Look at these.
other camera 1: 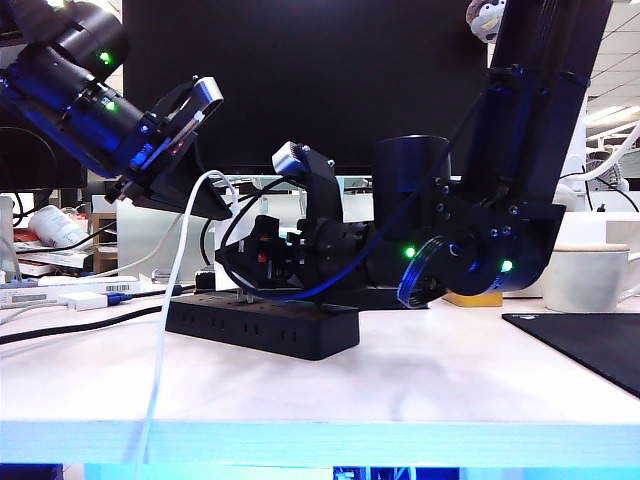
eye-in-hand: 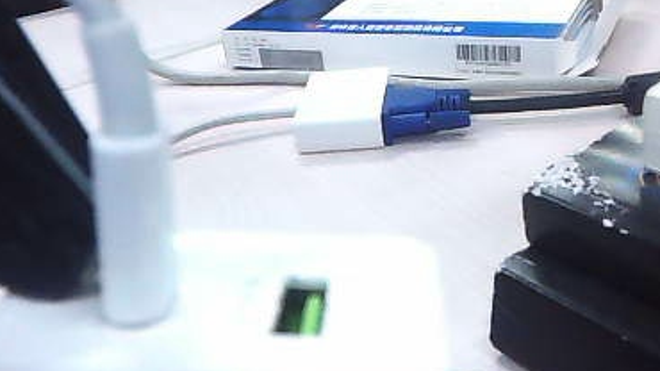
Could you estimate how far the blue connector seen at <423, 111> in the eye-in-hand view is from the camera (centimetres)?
34.9 centimeters
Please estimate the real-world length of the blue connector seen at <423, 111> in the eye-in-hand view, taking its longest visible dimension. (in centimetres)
3.7 centimeters
